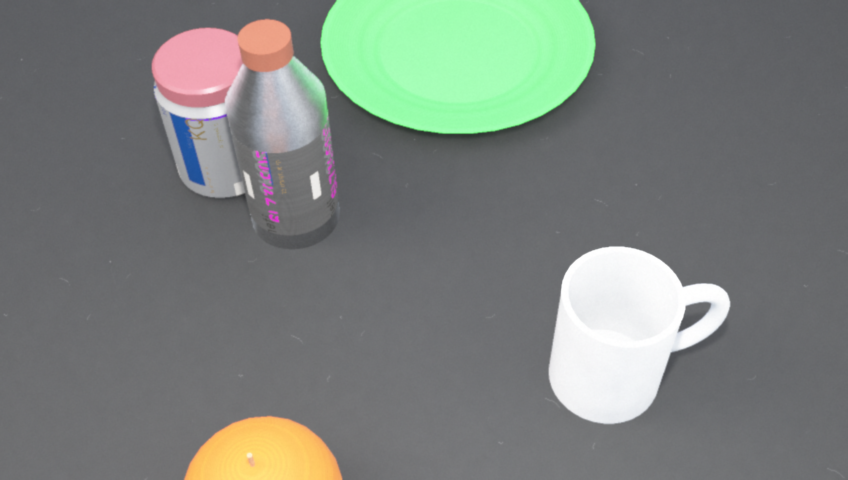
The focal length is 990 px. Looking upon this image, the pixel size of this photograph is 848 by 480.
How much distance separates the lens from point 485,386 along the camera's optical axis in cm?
59.9

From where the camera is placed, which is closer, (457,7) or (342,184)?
(342,184)

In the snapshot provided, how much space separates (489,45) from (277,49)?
271mm

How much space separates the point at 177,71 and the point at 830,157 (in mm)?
457

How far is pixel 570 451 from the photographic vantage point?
1.876 feet

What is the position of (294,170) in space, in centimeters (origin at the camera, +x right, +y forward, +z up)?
(-7.9, 60.7, 4.2)

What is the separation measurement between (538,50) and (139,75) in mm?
312

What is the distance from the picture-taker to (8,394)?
1.969ft

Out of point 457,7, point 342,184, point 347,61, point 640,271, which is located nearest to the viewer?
point 640,271

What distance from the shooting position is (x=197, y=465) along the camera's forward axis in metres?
0.50

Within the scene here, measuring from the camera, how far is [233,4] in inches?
32.59

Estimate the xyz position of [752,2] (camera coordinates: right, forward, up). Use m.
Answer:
(0.271, 0.821, 0.196)

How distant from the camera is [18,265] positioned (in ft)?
2.17

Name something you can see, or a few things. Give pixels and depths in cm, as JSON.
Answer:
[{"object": "plate", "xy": [458, 59], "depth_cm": 77.6}, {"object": "jar", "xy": [199, 108], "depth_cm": 62.7}]

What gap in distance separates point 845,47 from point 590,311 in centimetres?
35.4

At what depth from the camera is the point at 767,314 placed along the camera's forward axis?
2.063 ft

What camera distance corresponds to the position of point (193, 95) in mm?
616

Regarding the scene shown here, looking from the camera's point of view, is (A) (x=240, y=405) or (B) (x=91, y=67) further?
(B) (x=91, y=67)
